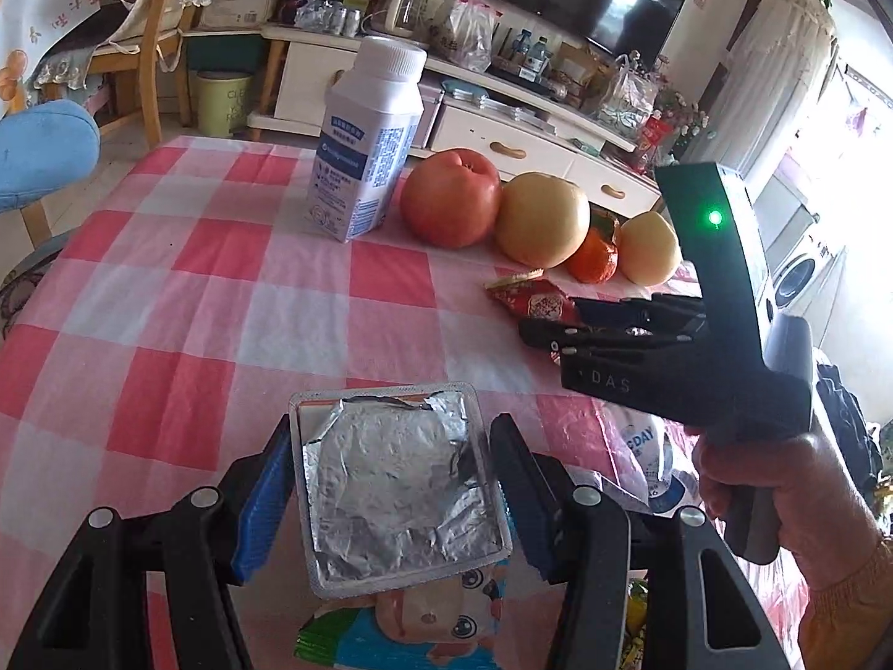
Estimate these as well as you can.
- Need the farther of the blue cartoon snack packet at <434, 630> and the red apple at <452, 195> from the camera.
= red apple
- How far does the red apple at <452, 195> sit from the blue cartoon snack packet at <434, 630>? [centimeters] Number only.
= 24.2
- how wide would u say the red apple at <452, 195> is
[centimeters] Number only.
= 6.9
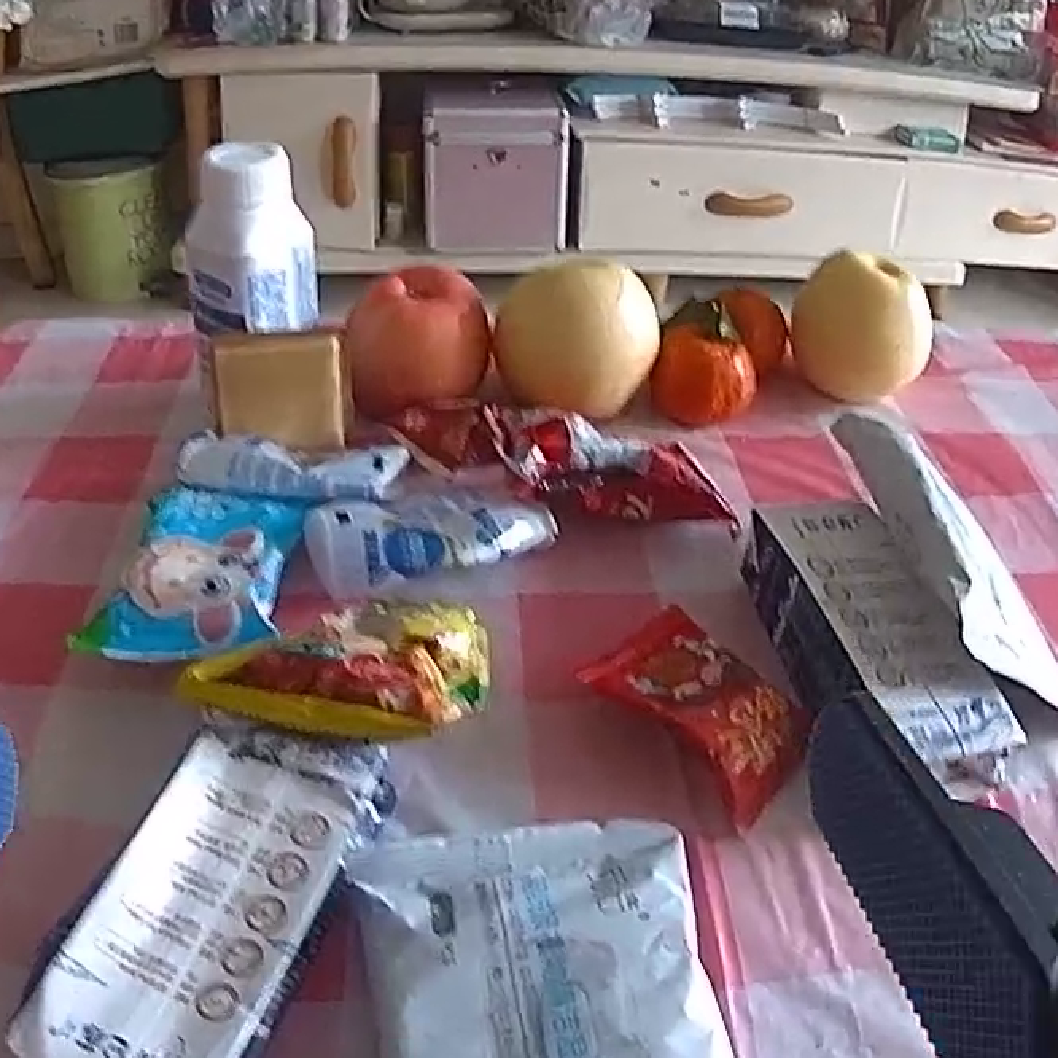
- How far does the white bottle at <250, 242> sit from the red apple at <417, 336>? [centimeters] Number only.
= 8.8
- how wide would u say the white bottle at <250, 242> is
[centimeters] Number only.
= 5.8
